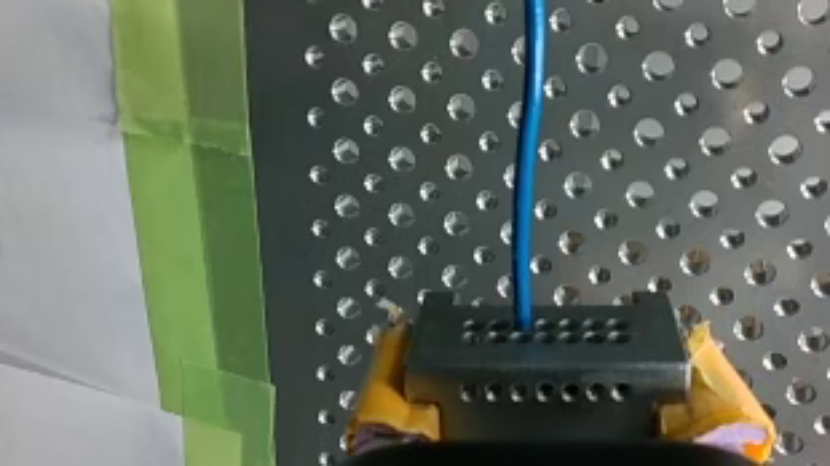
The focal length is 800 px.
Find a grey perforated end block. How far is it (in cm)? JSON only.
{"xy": [568, 381], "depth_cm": 11.0}
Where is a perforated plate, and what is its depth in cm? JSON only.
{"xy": [820, 121], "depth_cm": 23.7}
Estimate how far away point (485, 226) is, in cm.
27.1
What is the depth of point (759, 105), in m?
0.238
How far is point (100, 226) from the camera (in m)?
0.309
